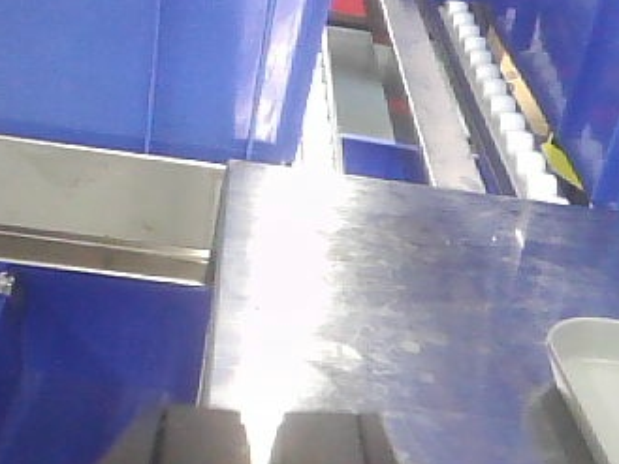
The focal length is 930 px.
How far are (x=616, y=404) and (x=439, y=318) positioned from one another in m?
0.084

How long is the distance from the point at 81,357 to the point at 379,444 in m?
1.068

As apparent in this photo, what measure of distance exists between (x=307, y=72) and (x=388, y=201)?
0.094 m

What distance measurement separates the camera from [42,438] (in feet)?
3.476

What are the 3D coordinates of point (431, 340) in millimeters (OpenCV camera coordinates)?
(54, 49, 416)

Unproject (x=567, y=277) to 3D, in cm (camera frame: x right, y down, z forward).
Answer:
(13.3, 2.4, 49.6)

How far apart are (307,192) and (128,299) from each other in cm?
61.1

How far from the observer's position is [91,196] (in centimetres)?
60.2

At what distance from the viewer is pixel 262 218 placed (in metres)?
0.499

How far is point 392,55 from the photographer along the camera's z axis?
758 millimetres

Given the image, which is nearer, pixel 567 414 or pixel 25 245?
pixel 567 414

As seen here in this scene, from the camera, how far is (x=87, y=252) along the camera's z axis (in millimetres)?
631

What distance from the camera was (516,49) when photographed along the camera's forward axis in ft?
2.671

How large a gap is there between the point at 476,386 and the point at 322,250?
0.390 feet

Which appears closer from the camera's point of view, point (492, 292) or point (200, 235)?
point (492, 292)

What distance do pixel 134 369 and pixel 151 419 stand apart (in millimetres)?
1061

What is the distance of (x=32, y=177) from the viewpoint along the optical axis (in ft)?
1.942

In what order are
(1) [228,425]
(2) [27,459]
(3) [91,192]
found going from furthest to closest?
(2) [27,459] > (3) [91,192] > (1) [228,425]

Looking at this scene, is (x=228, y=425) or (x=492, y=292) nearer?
(x=228, y=425)

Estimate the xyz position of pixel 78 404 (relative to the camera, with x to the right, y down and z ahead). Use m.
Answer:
(-0.284, 0.214, 1.125)

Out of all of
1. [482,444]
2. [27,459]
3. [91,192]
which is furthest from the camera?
[27,459]

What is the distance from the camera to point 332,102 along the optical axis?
2.310 ft

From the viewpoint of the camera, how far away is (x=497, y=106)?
750 millimetres
